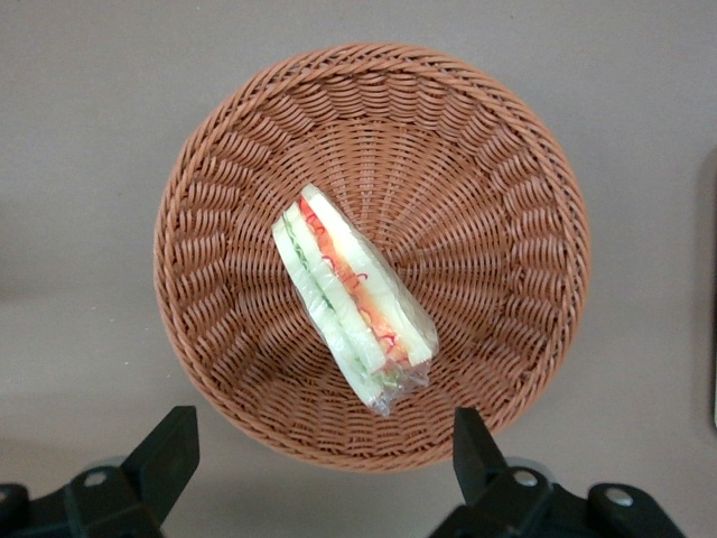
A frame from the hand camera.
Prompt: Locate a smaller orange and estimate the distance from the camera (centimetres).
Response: smaller orange not found

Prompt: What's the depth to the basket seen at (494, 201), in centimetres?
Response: 32.1

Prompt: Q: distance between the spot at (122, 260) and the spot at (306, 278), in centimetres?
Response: 17.7

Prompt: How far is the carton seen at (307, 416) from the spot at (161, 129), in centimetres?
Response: no carton in view

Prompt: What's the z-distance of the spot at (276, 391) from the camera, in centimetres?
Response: 33.9

